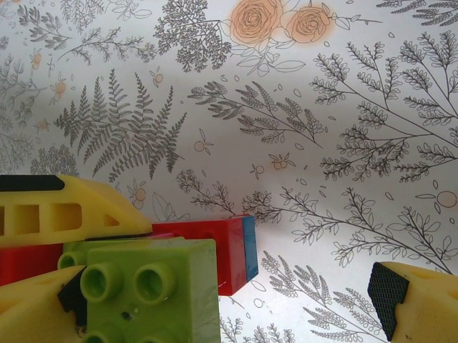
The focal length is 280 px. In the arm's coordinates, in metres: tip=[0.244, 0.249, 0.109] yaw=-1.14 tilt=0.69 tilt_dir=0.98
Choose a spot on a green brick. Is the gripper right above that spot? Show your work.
Green brick: at (150, 289)
Going straight down, the gripper lands at: (234, 277)
Gap right in the image ≈ -0.013 m
Gap up in the image ≈ 0.002 m
Image right, in the arm's axes = (cos(yaw), sin(yaw)) = (cos(-1.14), sin(-1.14)) = (0.418, -0.909)
Image up, in the arm's axes = (-sin(yaw), cos(yaw)) = (0.909, 0.418)
Move = gap right · image right + gap up · image up = -0.013 · (0.418, -0.909) + 0.002 · (0.909, 0.418) = (-0.004, 0.013) m
Goal = tip + move = (0.244, 0.249) + (-0.004, 0.013) = (0.240, 0.262) m
Distance to move = √((-0.004)² + 0.013²) = 0.014 m
Lined up (within 0.02 m)? 0.014 < 0.02, so yes
